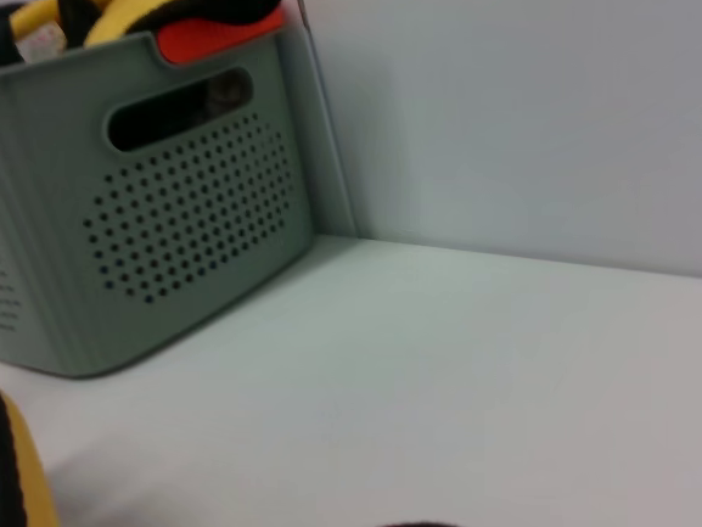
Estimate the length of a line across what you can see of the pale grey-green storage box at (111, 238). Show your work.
True span ≈ 19.7 cm
Edge pixels: (74, 51), (136, 358)
Span in the image = √((136 − 74)² + (358 − 51)²) = 313 px
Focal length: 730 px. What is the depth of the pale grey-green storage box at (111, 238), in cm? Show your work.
Distance from the camera = focal length × true span ÷ span in the image = 730 × 19.7 ÷ 313 = 45.9 cm
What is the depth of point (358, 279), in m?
0.538
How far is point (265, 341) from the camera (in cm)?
47.5
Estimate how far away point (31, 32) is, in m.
0.493
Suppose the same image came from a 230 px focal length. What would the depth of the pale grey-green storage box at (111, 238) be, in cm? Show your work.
Distance from the camera = focal length × true span ÷ span in the image = 230 × 19.7 ÷ 313 = 14.5 cm
